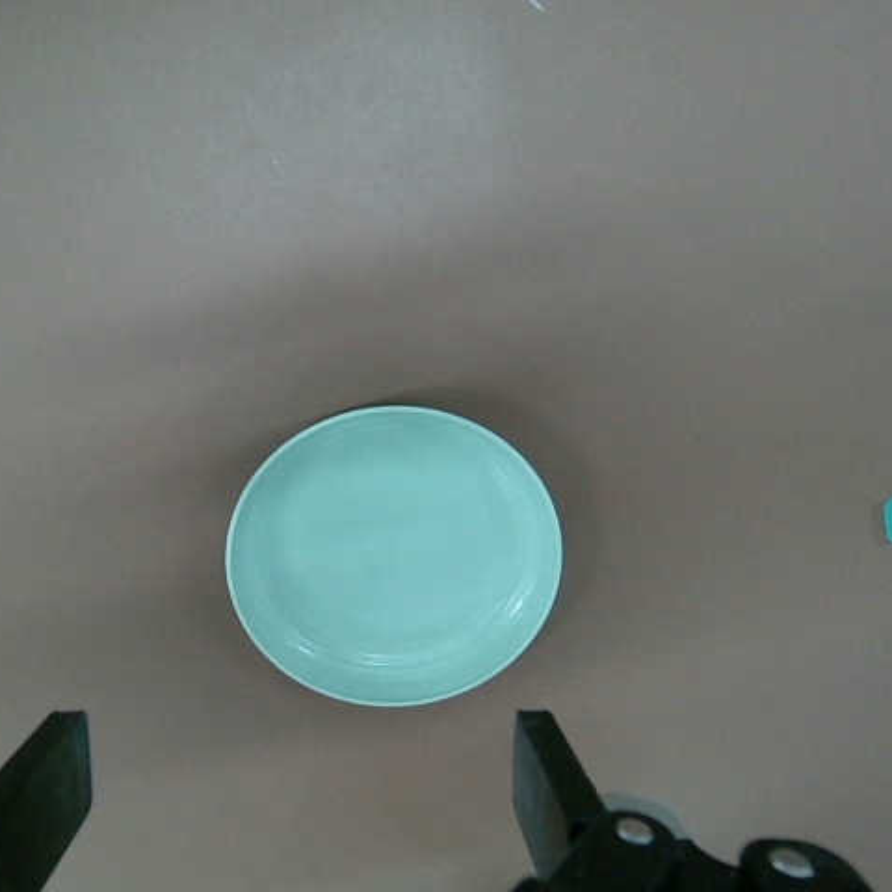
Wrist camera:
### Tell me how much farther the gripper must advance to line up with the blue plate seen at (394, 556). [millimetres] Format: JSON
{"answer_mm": 279}

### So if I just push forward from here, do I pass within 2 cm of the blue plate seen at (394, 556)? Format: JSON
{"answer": false}

